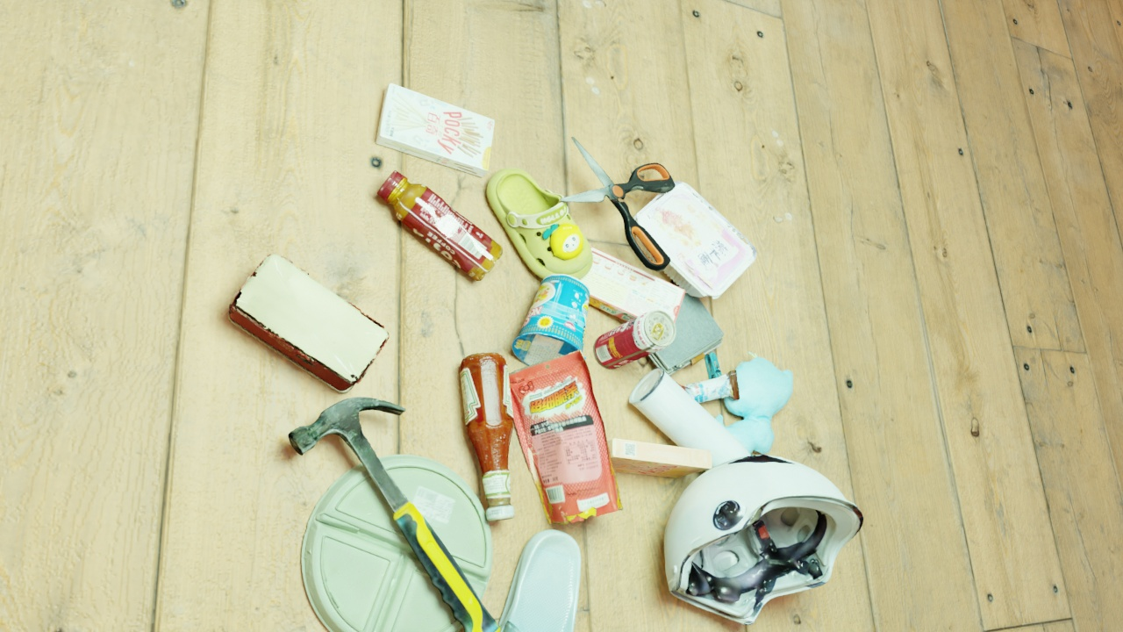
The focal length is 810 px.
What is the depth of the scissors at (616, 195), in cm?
114.5
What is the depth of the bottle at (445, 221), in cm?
105.2
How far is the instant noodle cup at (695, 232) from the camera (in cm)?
122.3
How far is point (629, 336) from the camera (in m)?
1.073
